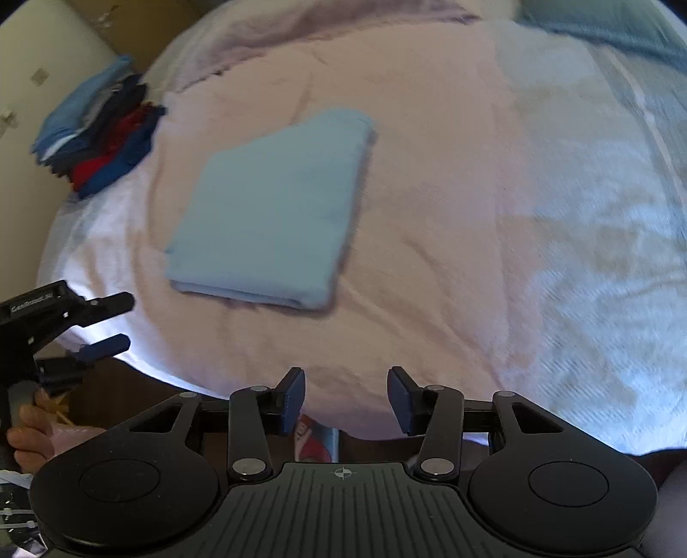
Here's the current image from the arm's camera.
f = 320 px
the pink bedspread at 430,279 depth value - 30 centimeters.
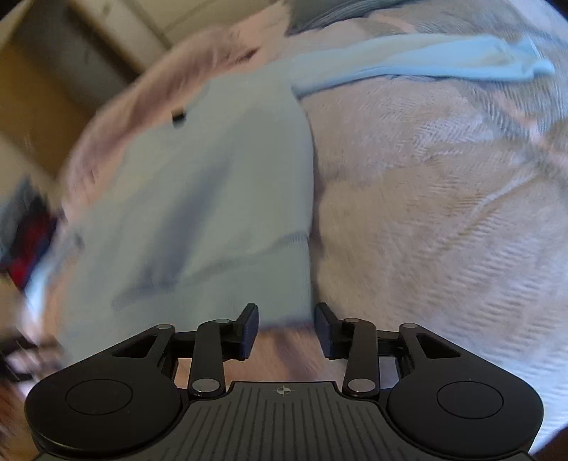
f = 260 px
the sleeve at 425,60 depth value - 21 centimeters.
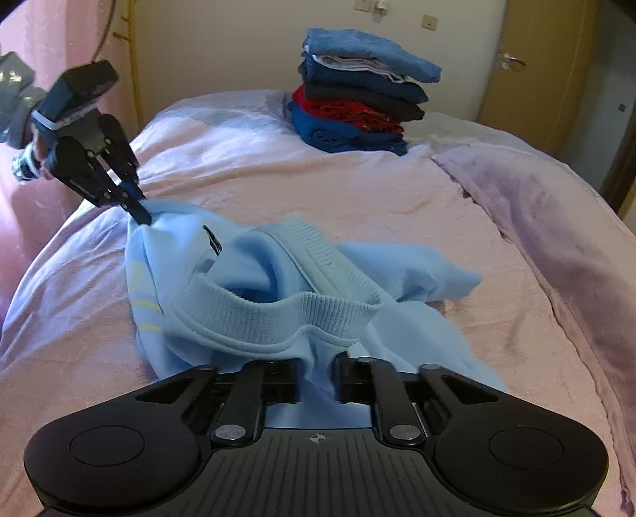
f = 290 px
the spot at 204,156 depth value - 49 centimeters.
